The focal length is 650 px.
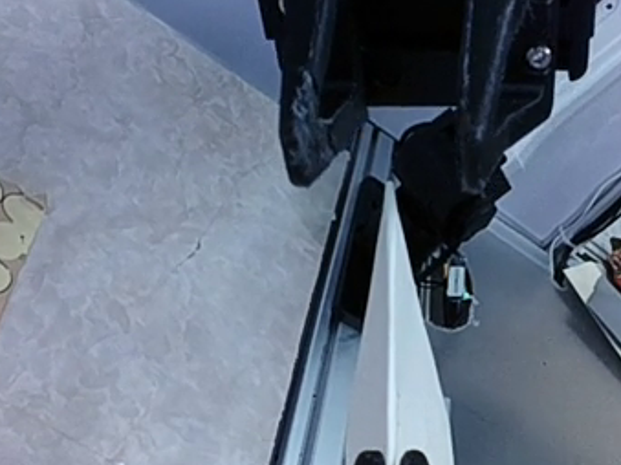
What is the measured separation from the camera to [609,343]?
2.385 feet

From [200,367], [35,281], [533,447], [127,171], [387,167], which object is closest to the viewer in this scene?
[35,281]

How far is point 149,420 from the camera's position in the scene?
0.36 m

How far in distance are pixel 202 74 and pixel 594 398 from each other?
526 mm

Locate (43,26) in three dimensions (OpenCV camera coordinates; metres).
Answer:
(-0.238, -0.173, 0.516)

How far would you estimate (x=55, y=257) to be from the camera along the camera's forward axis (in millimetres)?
389

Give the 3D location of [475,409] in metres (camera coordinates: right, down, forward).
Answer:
(0.135, 0.151, 0.520)

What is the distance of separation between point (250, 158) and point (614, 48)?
0.32 meters

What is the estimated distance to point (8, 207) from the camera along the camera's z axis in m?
0.39

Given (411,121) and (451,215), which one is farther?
(411,121)

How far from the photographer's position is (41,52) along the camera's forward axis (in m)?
0.49

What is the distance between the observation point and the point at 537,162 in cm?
72.8

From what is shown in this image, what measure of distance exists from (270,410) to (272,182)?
0.23 m

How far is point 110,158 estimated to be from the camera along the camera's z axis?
1.542 feet

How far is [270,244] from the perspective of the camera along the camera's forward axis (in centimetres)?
51.7

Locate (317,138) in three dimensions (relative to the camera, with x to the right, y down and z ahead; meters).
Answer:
(0.002, -0.023, 0.154)

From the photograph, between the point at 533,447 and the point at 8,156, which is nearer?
the point at 8,156

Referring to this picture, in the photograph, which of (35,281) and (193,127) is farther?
(193,127)

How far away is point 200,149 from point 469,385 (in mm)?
304

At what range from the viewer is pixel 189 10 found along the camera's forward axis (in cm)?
69.7

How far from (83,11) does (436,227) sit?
37.9cm

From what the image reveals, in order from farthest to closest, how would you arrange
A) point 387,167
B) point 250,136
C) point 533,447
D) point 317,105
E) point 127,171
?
point 387,167 > point 250,136 > point 533,447 > point 127,171 > point 317,105

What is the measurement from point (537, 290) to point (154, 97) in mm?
467
